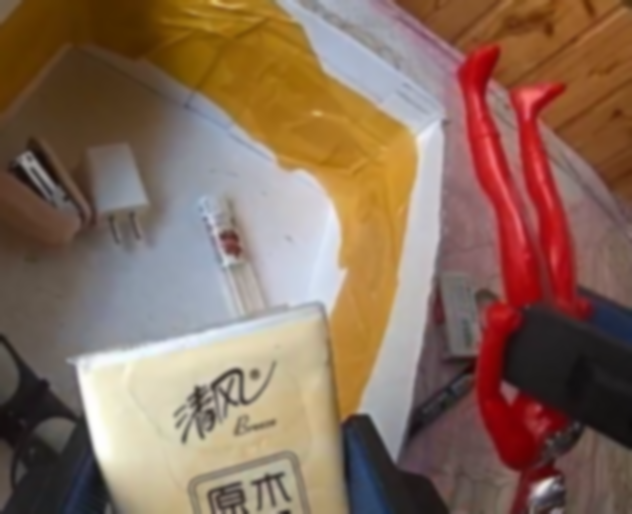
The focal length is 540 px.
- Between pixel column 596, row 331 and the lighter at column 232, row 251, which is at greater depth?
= lighter at column 232, row 251
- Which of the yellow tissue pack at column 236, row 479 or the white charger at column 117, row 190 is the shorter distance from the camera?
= yellow tissue pack
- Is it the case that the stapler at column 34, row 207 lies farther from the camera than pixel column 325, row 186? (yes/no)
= No.
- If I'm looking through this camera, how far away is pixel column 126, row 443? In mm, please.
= 92
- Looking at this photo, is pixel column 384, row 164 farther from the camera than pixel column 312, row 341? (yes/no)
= Yes.
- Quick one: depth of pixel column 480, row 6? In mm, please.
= 520
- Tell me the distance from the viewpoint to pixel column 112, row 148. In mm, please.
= 289
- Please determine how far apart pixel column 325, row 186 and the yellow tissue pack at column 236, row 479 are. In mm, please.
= 299
